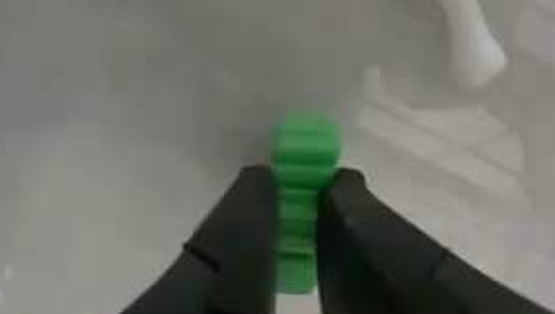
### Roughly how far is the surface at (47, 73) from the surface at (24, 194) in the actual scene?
About 24 millimetres

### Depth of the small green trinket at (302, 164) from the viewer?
About 106 millimetres

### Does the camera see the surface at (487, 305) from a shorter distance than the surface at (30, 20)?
Yes

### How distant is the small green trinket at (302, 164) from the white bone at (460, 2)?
About 38 millimetres

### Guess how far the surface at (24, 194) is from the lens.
About 115 millimetres

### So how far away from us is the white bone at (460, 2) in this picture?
About 107 millimetres

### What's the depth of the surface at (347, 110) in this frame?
About 114 millimetres

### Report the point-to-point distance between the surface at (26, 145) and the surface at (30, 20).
About 23 millimetres

